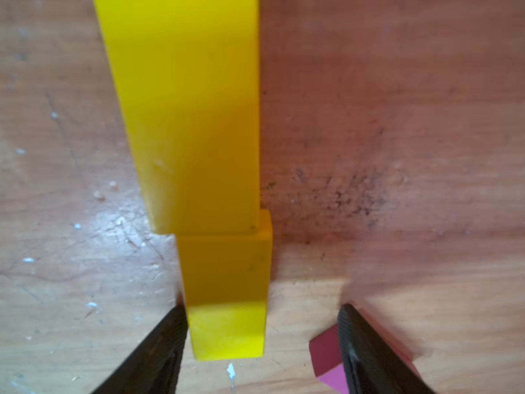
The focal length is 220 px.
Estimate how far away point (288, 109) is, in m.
0.066
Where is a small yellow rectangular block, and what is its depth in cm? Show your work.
Location: (225, 268)
Opposite edges: (184, 293), (268, 282)
Size in pixels = sqrt((268 - 184)^2 + (293 - 282)^2) = 85 px
True size ≈ 2.8 cm
Distance = focal length * true size / size in pixels = 220 * 2.8 / 85 = 7.2 cm
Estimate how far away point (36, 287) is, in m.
0.087
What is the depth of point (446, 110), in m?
0.069
